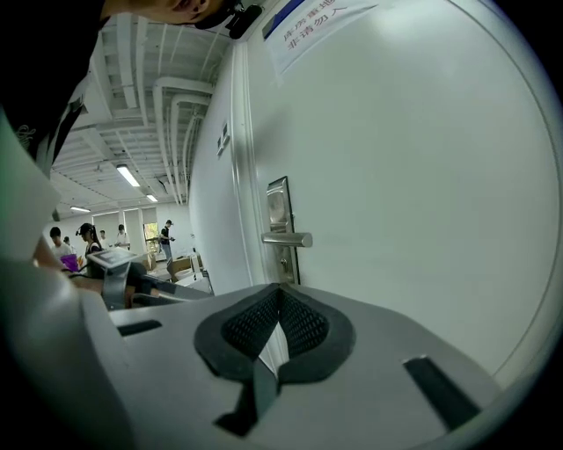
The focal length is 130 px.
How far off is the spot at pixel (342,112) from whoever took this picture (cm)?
The spot at pixel (342,112) sits 16.1 cm from the camera.
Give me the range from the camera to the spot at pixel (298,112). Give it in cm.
The range from the camera to the spot at pixel (298,112) is 22.5 cm.
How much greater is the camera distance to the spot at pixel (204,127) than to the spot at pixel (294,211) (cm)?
The spot at pixel (204,127) sits deeper in the scene than the spot at pixel (294,211), by 79.2 cm.
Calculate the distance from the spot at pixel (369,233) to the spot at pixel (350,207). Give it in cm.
The spot at pixel (369,233) and the spot at pixel (350,207) are 4.5 cm apart.
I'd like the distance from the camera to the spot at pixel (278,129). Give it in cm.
Judging by eye, the spot at pixel (278,129) is 27.9 cm from the camera.
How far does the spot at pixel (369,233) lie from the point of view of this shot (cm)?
In this image, the depth of the spot at pixel (369,233) is roughly 16.6 cm.
